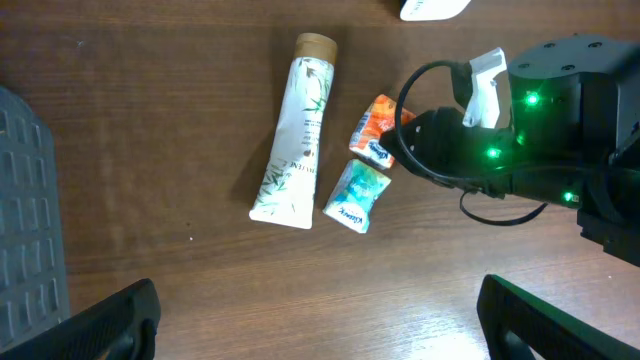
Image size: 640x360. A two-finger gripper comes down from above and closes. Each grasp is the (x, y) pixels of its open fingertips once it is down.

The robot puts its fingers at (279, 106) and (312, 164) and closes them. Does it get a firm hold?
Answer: No

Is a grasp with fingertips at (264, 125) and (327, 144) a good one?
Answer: Yes

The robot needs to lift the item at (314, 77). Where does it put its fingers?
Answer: [[267, 125], [324, 139]]

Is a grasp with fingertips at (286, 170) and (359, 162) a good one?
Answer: No

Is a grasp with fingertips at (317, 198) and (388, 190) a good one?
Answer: Yes

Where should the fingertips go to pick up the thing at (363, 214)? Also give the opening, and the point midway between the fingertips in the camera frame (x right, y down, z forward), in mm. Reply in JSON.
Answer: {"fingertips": [[328, 181], [374, 208]], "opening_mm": 66, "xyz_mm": [37, 17, 390]}

